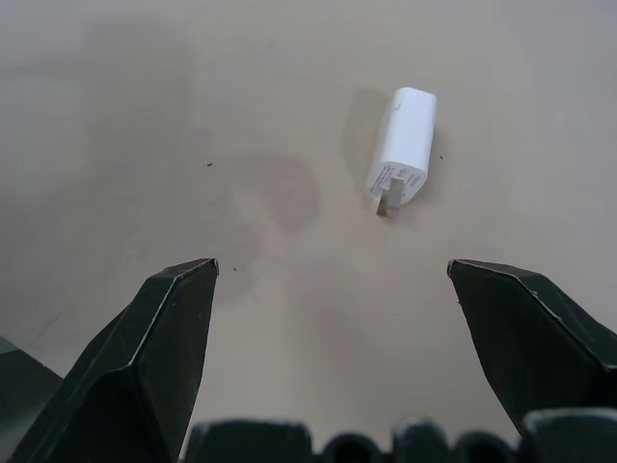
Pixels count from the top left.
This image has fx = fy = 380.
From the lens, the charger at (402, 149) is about 177 mm away.
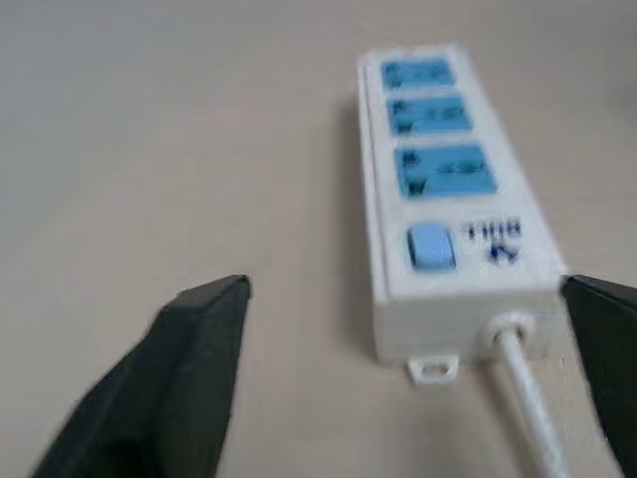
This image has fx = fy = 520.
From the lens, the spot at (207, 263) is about 211 mm away.
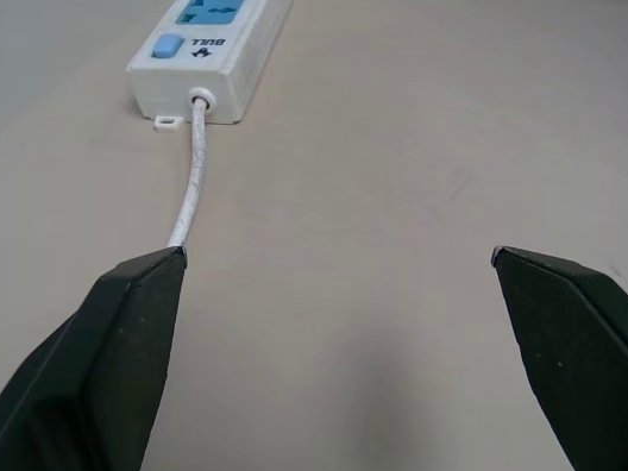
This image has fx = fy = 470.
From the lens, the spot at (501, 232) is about 187 mm away.
